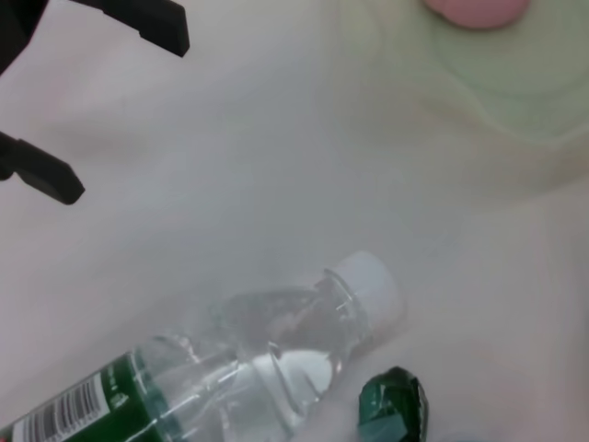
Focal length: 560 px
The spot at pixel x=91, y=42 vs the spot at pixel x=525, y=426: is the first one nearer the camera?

No

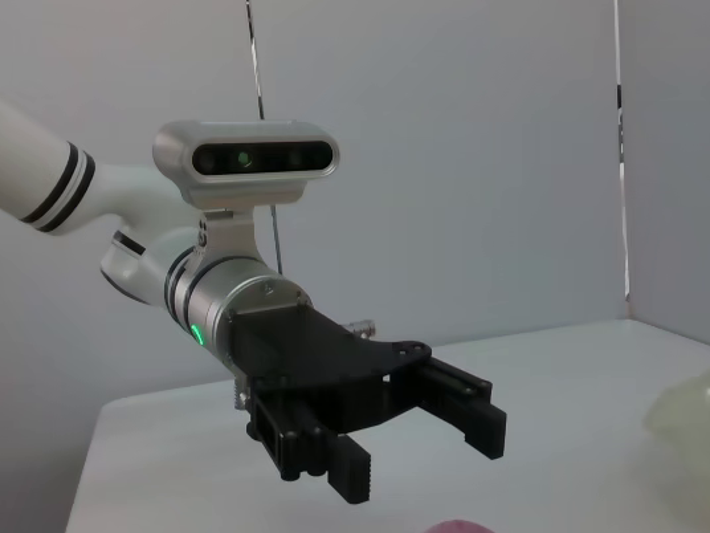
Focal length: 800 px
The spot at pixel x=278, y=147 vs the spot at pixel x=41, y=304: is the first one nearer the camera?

Yes

